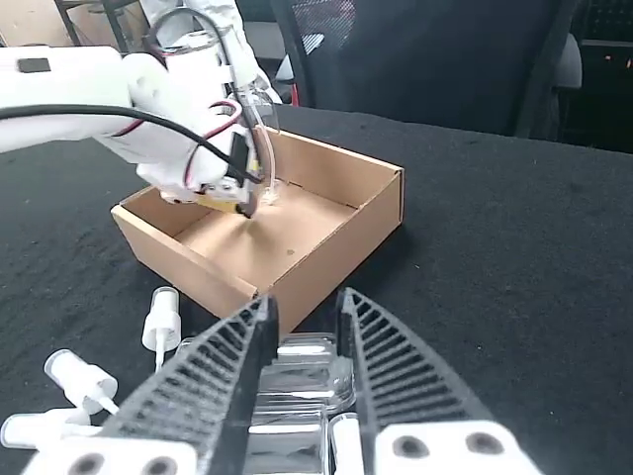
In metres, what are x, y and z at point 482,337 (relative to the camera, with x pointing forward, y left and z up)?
(0.274, -0.097, -0.061)

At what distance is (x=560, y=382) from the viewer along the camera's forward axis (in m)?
0.252

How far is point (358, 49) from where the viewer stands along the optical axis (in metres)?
0.685

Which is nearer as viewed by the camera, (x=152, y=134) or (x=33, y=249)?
(x=152, y=134)

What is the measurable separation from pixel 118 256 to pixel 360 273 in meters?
0.208

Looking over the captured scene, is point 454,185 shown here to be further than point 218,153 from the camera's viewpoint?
Yes

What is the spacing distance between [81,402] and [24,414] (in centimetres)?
4.5

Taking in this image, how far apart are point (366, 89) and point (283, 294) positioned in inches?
20.28

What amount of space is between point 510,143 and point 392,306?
0.228 metres

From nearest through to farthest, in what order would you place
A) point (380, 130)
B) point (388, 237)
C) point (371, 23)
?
point (388, 237) < point (380, 130) < point (371, 23)

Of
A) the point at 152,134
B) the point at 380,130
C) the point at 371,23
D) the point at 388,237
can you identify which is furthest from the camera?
the point at 371,23

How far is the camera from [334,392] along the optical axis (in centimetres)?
25.8

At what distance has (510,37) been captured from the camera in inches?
21.97

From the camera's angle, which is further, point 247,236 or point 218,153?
point 247,236

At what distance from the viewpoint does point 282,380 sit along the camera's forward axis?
0.265 metres

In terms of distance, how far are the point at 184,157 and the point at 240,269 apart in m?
0.111

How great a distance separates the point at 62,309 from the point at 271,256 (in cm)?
16.3

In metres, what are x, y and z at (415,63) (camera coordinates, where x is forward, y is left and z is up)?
(0.636, -0.131, 0.247)

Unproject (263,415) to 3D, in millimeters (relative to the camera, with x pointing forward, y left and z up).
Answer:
(252, 34, -100)

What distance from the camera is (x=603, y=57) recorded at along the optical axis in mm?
1217

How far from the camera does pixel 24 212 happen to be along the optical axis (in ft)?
1.485

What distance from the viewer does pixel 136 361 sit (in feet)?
0.979

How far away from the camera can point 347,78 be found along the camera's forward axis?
0.727 meters
